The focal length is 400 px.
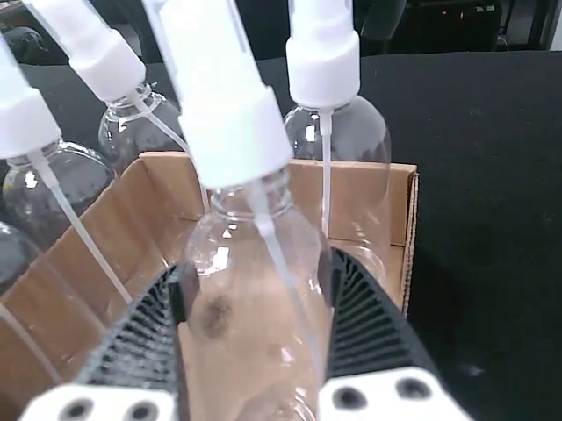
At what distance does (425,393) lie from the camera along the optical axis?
3.02 inches

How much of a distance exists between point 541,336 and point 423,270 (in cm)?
5.3

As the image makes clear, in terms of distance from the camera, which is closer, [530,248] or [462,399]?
[462,399]

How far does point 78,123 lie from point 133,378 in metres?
0.342

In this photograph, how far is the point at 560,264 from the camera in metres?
0.184

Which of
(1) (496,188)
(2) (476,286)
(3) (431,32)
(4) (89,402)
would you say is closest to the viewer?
(4) (89,402)

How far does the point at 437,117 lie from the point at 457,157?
0.151 feet

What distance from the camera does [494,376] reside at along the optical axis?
15.4 cm

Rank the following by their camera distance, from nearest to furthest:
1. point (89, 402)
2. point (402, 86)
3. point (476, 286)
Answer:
point (89, 402) < point (476, 286) < point (402, 86)

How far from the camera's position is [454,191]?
22.7cm

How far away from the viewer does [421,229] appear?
0.211m

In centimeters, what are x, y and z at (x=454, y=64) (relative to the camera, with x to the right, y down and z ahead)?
(14.6, -11.8, 32.9)

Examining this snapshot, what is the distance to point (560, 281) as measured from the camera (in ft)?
0.583

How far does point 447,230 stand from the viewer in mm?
208

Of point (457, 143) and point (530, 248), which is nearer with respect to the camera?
point (530, 248)

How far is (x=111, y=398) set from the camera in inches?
2.98

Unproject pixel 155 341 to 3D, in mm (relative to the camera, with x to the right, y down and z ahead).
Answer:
(-28, 31, 92)

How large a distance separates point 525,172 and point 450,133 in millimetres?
54

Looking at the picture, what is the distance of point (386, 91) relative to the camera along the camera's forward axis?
12.46 inches

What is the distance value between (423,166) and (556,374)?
0.132 metres

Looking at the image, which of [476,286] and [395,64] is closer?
[476,286]

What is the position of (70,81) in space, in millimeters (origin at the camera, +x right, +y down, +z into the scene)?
(-232, -142, 451)

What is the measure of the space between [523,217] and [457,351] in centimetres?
8.7
